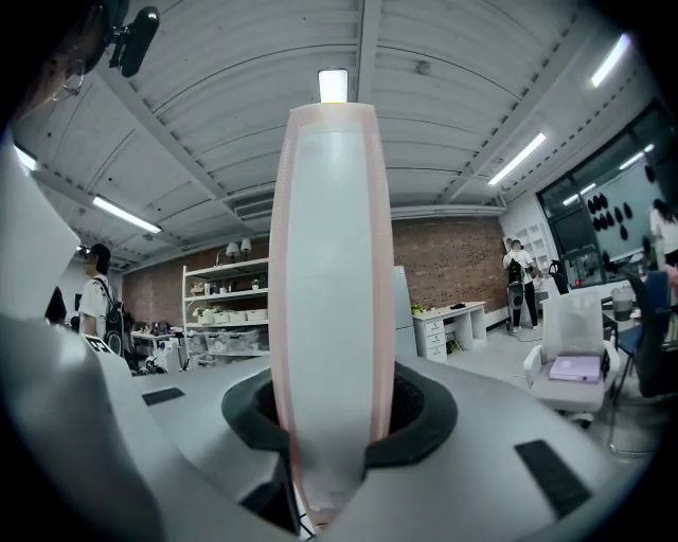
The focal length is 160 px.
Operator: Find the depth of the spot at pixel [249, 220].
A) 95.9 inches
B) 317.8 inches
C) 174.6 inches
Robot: A
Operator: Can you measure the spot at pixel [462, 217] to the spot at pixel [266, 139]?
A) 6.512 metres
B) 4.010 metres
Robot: B
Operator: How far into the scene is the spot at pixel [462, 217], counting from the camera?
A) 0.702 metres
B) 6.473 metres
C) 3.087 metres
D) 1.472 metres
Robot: C
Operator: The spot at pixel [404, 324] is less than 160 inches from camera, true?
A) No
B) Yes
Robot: B
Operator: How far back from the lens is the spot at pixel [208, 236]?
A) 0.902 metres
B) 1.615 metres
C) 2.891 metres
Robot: C
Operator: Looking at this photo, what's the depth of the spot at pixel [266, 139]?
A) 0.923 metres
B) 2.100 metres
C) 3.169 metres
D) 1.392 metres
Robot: D
